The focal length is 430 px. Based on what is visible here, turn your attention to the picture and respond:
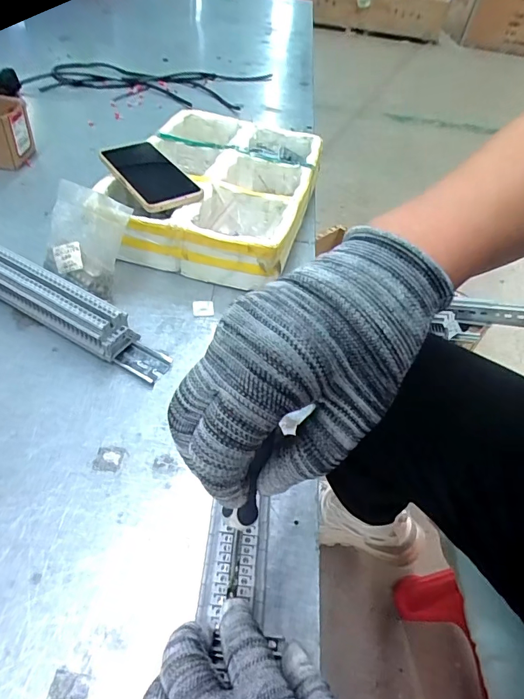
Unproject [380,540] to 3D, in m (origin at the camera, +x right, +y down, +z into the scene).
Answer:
(0.186, 0.299, 0.678)

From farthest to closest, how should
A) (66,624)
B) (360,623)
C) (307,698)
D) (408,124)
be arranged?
1. (408,124)
2. (360,623)
3. (66,624)
4. (307,698)

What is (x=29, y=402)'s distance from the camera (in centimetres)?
40.9

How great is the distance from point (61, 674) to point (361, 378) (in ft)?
0.92

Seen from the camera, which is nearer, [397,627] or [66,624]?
[66,624]

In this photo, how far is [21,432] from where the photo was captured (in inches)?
15.24

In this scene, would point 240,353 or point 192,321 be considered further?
point 192,321

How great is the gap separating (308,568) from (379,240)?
10.29 inches

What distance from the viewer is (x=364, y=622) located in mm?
686

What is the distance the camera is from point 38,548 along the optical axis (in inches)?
12.82

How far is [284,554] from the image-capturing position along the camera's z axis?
340 millimetres

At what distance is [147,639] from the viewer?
0.964 feet

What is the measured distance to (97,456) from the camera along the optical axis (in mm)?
380

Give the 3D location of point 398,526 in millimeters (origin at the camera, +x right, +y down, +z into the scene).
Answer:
(210, 272, 665)

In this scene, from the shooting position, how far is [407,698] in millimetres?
630

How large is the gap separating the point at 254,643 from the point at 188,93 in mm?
1067

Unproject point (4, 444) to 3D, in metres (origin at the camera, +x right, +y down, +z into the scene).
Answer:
(-0.226, 0.083, 0.379)

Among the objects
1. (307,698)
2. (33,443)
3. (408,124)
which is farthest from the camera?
(408,124)

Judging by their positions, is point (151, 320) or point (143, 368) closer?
point (143, 368)

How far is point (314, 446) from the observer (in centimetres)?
18.4

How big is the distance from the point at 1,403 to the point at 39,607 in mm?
190

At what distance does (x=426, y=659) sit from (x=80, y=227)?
2.581 feet

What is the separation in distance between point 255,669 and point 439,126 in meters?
2.42
